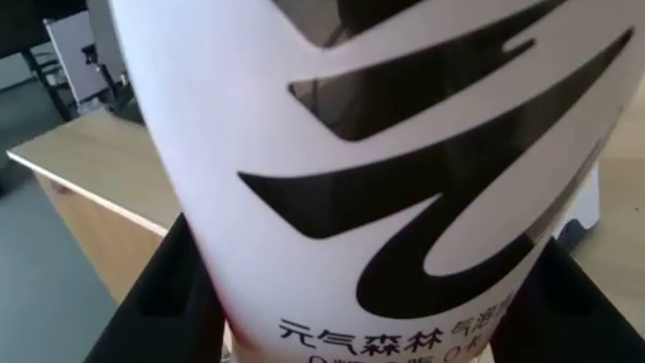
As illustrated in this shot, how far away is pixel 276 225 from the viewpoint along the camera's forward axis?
0.200 feet

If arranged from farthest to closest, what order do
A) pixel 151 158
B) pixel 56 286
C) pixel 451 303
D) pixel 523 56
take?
1. pixel 56 286
2. pixel 151 158
3. pixel 451 303
4. pixel 523 56

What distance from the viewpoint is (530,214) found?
0.062 metres

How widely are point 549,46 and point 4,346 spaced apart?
2500 mm

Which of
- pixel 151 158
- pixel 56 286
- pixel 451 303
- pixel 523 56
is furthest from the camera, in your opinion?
pixel 56 286

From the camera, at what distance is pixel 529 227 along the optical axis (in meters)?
0.064

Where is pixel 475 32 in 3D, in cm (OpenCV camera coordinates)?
(1.4, -1.4, 4.5)

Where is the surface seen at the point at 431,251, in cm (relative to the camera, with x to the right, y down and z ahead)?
(1.4, 0.9, 6.2)

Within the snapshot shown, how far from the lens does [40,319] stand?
81.87 inches

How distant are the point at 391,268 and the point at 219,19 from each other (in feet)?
0.124

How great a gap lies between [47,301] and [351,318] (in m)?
2.545

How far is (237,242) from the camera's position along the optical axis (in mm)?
66

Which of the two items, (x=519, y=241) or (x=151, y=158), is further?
(x=151, y=158)

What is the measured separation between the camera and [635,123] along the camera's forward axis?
47.2 centimetres

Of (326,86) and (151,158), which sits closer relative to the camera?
(326,86)

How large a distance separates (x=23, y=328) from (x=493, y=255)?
2.505 metres

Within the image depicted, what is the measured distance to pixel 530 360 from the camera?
0.262 feet

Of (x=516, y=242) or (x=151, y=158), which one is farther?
(x=151, y=158)

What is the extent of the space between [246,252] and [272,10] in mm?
35

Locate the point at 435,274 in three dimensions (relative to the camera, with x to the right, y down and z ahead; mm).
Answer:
(16, 13, 65)

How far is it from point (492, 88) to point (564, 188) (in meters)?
0.022

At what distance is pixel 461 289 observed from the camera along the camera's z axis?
68 millimetres

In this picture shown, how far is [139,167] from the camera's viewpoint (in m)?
0.777
